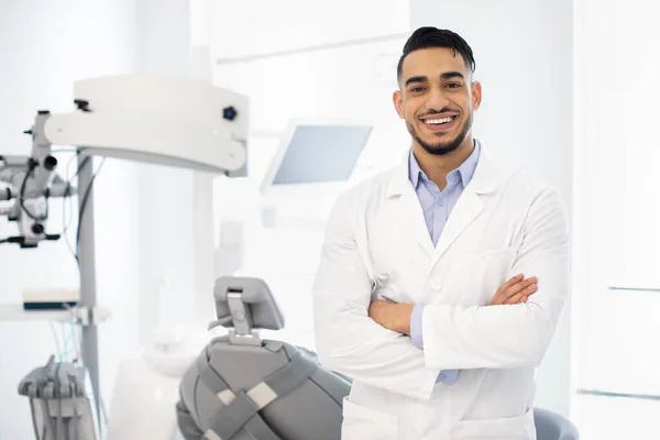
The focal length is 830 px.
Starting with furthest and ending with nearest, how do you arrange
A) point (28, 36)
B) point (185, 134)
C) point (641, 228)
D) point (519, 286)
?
point (28, 36) > point (641, 228) > point (185, 134) > point (519, 286)

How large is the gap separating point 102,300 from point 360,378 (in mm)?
2018

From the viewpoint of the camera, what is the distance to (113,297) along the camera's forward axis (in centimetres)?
357

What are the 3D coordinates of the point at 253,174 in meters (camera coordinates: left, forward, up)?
(0.28, 3.04, 0.17)

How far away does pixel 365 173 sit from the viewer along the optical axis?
122 inches

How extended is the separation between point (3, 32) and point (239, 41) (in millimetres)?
843

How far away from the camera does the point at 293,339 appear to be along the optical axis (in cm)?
311

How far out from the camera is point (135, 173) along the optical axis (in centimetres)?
374

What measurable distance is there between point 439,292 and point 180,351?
926mm

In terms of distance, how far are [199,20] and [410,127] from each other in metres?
1.24

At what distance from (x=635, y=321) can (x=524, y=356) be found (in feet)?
3.64

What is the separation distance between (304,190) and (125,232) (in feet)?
4.03

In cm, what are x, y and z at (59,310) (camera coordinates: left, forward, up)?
(75, 230, -25)

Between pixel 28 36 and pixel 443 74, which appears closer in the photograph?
pixel 443 74

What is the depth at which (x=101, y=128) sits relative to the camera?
1.99 m

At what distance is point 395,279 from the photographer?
172 cm

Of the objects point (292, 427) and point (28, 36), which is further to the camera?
point (28, 36)

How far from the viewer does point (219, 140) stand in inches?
80.8

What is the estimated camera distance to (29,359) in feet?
10.2

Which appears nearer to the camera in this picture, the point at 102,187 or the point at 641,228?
the point at 641,228

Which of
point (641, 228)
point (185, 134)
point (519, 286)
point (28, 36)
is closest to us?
point (519, 286)

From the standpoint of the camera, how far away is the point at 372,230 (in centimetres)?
177

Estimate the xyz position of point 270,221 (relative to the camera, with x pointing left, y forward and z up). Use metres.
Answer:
(0.20, 2.82, -0.01)
